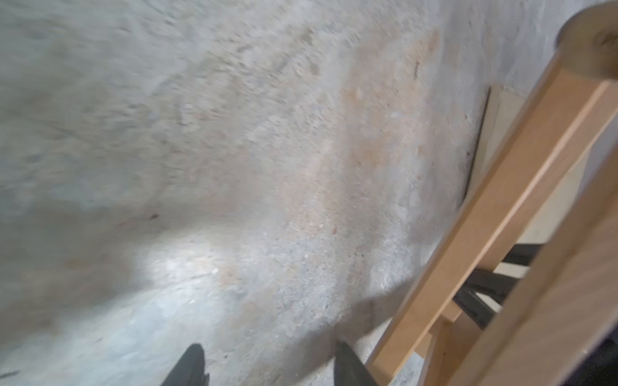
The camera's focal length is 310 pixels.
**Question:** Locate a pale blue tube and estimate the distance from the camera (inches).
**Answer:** There isn't a pale blue tube in this view.

